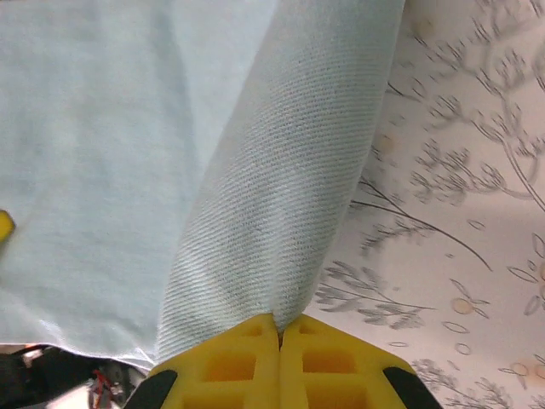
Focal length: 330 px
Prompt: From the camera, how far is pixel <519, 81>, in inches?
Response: 5.2 inches.

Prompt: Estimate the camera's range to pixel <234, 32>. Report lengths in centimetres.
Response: 19.3 centimetres.

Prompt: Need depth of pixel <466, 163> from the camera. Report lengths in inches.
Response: 5.9 inches.

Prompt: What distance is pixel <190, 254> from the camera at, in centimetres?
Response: 10.5 centimetres.

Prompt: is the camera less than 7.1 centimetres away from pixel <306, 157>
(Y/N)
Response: N.

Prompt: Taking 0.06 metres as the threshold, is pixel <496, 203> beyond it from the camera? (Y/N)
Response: Y.

